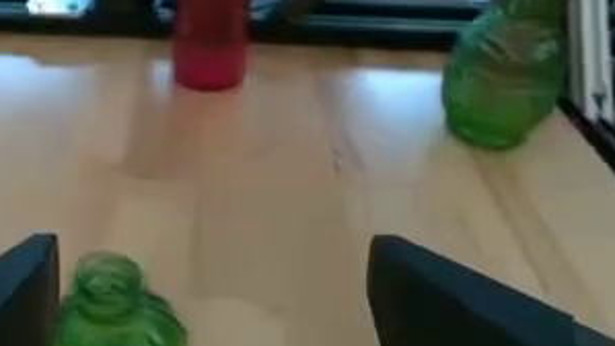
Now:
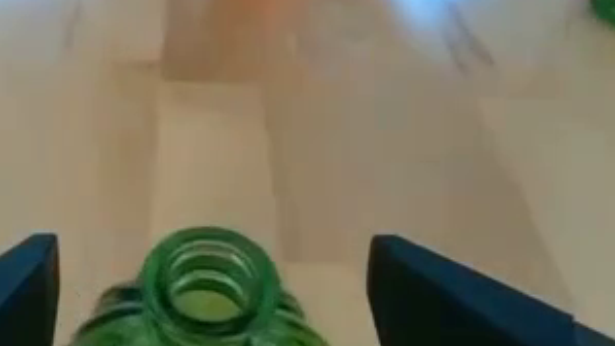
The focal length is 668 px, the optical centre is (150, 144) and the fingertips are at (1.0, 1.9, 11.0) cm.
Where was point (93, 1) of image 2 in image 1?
[80, 117]
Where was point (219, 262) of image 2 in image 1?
[112, 270]
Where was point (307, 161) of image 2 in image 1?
[218, 234]
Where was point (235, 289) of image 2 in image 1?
[122, 287]
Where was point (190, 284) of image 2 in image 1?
[97, 282]
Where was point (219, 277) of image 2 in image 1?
[111, 277]
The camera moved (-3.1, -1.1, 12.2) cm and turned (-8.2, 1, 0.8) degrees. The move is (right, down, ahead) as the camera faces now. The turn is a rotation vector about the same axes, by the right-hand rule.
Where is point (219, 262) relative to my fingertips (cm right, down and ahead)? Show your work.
Match in image 1: (112, 270)
Lens distortion: small
With the camera's turn undone = (112, 270) rotated by (8.2, -1, -0.8) degrees = (102, 174)
Disparity in x = 102 - 219 = -117 px
Pixels from centre = 102 - 150 = -48 px
Depth = (focal length · move right - pixels from centre · move ahead) / disparity = (668 · (-3.1) - (-48) · 12.2) / (-117) = (-2070.8 - (-585.6)) / (-117) = -1485.2 / (-117) = 12.7 cm
Right of the camera = (x - centre x) · depth / focal length = (219 - 150) · 12.7 / 668 = 1.3 cm
Down from the camera = (y - centre y) · depth / focal length = (262 - 144) · 12.7 / 668 = 2.2 cm
Offset = (right, down, depth) - fingertips = (1.3, 2.2, 12.7) - (1.0, 1.9, 11.0) = (0.3, 0.3, 1.7) cm
Between the fingers? maybe
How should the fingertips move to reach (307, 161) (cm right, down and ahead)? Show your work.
Match in image 1: (218, 234)
Lens distortion: small
With the camera's turn undone = (218, 234) rotated by (8.2, -1, -0.8) degrees = (206, 137)
Disparity in x = 206 - 307 = -101 px
Pixels from centre = 206 - 150 = 56 px
Depth = (focal length · move right - pixels from centre · move ahead) / disparity = (668 · (-3.1) - 56 · 12.2) / (-101) = (-2070.8 - 683.2) / (-101) = -2754 / (-101) = 27.3 cm
Right of the camera = (x - centre x) · depth / focal length = (307 - 150) · 27.3 / 668 = 6.4 cm
Down from the camera = (y - centre y) · depth / focal length = (161 - 144) · 27.3 / 668 = 0.7 cm
Offset = (right, down, depth) - fingertips = (6.4, 0.7, 27.3) - (1.0, 1.9, 11.0) = (5.4, -1.2, 16.3) cm
Between the fingers? no
